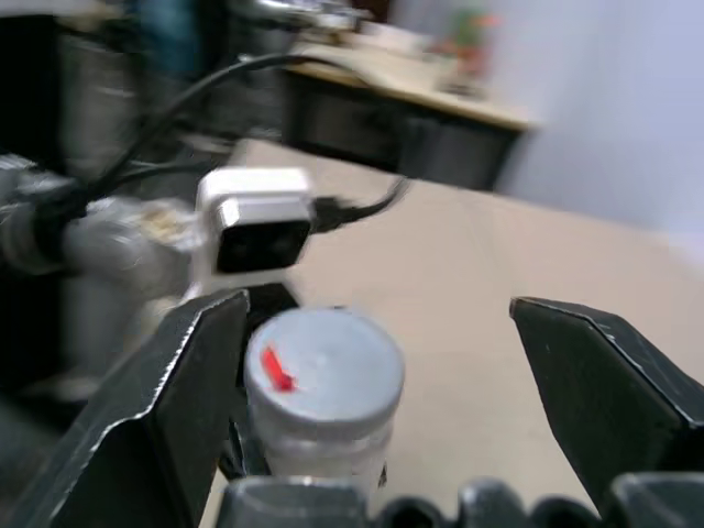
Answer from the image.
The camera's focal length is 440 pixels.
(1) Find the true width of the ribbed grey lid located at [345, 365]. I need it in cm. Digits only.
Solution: 4.7
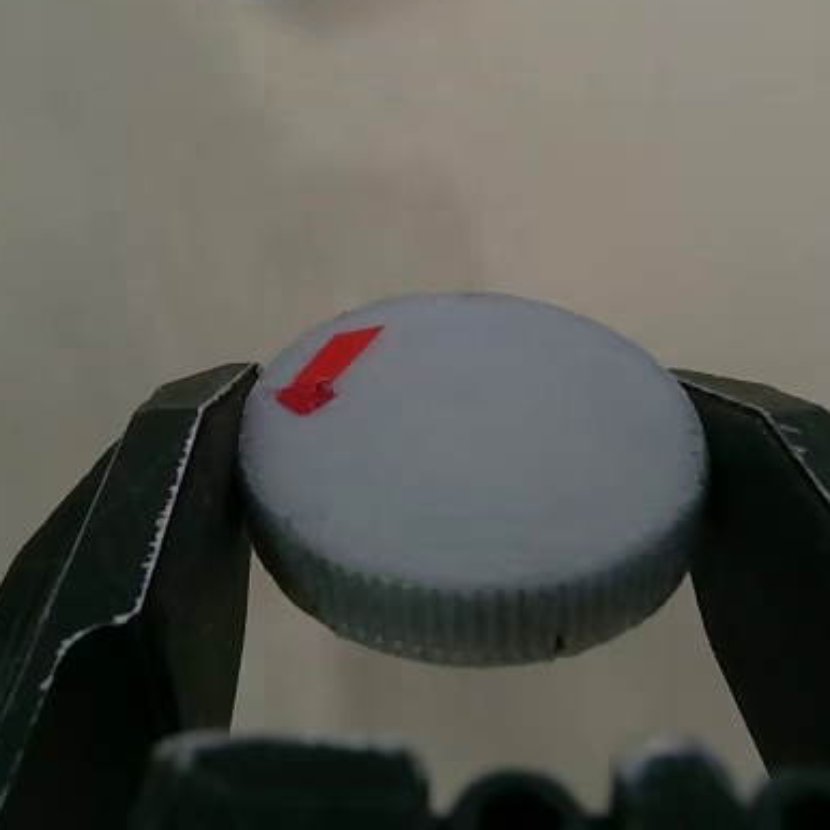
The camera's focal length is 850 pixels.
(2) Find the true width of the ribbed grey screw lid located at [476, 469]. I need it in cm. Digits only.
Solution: 4.2
